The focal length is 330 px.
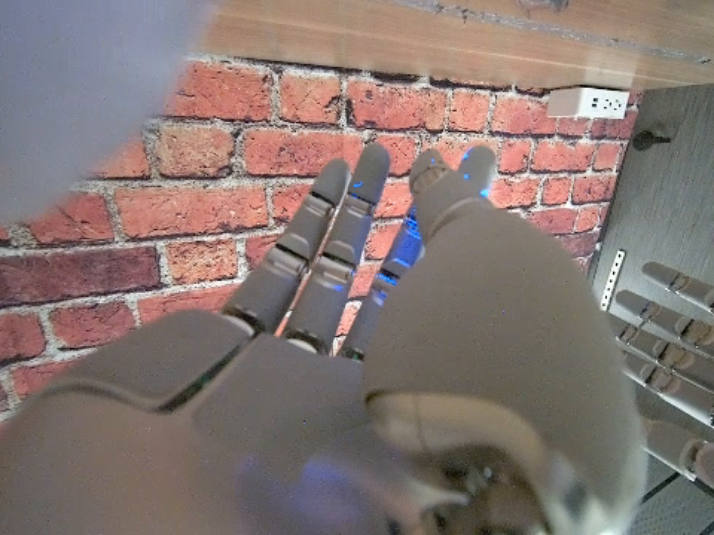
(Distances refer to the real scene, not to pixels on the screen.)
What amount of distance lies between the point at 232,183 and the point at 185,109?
9.4 centimetres

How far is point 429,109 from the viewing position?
55.2 cm

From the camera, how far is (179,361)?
6.5 centimetres

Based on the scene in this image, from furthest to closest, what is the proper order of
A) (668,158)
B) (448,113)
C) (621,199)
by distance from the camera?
1. (621,199)
2. (668,158)
3. (448,113)

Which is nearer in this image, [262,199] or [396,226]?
[262,199]

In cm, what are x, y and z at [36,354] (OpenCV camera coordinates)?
(-40.9, 10.5, 45.8)

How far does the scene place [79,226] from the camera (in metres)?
0.434

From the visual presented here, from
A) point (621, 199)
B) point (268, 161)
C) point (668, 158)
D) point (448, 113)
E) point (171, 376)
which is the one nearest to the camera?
point (171, 376)

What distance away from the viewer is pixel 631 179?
153.0 cm

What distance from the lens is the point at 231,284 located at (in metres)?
0.517

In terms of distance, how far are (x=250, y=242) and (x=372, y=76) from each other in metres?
0.295

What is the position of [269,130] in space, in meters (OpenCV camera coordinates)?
(-0.118, -0.175, 0.474)

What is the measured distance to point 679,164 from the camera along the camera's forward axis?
1352 mm

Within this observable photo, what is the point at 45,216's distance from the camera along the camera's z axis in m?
0.420

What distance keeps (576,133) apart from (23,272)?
0.959 m

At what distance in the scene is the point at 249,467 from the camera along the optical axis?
5.2 centimetres

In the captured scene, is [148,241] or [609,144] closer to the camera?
[148,241]

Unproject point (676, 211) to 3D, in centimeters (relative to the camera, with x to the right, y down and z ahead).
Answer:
(142.2, -22.9, 136.2)

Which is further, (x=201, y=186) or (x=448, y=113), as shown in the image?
(x=448, y=113)

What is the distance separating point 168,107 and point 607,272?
199.2cm

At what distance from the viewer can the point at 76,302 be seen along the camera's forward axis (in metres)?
0.456

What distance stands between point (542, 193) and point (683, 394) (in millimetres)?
584

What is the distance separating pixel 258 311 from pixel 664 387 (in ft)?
0.937
